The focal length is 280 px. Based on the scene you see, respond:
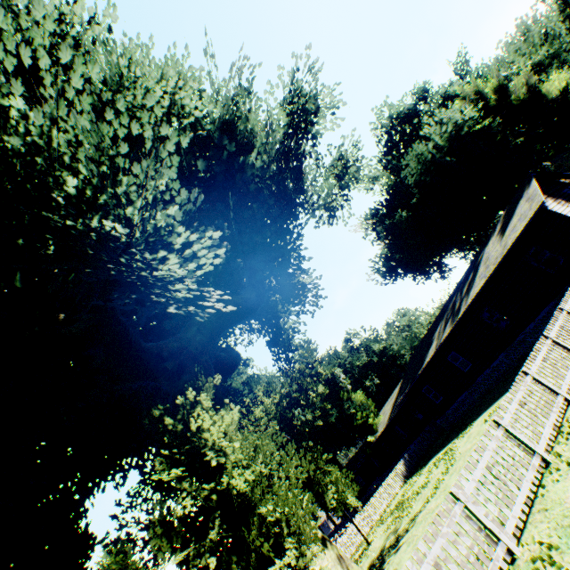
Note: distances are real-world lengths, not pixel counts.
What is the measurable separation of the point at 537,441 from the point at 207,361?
13.2 metres

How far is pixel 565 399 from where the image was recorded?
8.12 m

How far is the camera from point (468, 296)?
20.5 meters

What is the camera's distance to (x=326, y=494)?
19406 mm

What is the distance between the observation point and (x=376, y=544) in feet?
58.2

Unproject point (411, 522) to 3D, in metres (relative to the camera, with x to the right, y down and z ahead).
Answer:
(6.26, 11.80, 14.16)

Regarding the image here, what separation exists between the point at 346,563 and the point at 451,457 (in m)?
10.1

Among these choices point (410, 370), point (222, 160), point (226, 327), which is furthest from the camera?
point (410, 370)

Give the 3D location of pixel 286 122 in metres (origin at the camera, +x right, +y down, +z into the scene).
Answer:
(0.11, -13.45, 23.58)

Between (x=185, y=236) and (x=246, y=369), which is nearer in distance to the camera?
(x=185, y=236)

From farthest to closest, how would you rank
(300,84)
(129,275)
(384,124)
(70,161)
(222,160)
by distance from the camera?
(384,124) → (300,84) → (222,160) → (129,275) → (70,161)

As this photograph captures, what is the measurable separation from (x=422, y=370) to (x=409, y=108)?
111 feet

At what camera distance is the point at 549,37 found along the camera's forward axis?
87.9 ft

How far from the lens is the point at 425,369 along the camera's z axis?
25859mm

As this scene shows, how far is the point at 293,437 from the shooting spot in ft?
143

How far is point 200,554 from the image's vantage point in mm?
5980

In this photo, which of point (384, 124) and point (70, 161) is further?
point (384, 124)

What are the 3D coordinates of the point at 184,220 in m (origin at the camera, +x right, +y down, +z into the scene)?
(-5.06, -3.26, 14.39)

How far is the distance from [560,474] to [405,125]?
44.6m

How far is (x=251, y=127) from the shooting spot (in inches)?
901

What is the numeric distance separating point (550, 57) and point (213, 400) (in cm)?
4219

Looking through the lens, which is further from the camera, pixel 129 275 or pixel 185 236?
pixel 129 275

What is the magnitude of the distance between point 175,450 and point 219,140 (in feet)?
54.3
